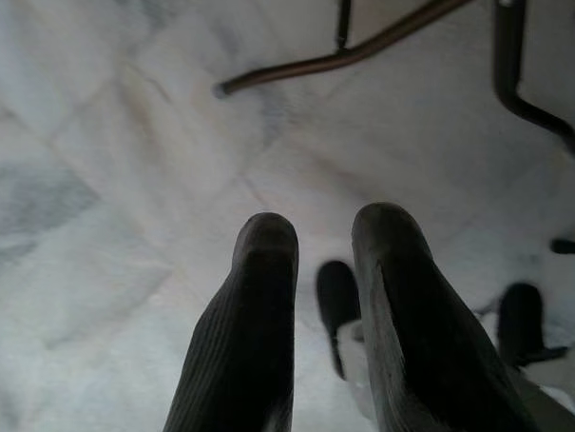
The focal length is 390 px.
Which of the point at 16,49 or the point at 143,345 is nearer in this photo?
the point at 143,345

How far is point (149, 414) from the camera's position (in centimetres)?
67.1

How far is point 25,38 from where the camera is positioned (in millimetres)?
781

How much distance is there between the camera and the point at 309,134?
675 millimetres

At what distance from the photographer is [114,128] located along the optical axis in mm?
695

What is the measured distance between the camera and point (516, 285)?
646mm

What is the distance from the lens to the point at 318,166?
672mm

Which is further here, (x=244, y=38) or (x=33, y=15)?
(x=33, y=15)

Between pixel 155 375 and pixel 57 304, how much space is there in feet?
0.690

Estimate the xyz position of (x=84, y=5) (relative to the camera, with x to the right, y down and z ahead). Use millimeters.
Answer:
(-401, -415, 766)

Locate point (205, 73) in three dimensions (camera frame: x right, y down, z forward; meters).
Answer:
(-0.145, -0.253, 0.690)

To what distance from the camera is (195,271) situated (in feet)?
2.208

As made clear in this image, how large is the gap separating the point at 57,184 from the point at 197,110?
280 mm

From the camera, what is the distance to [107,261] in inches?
26.83

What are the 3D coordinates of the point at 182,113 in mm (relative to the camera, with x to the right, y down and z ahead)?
(-185, -181, 688)

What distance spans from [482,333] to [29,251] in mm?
782

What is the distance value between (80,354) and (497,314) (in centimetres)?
71.9

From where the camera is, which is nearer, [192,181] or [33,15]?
[192,181]

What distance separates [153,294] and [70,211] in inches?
8.18

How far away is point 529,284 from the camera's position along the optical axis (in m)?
0.646

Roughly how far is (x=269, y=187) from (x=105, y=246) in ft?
1.000
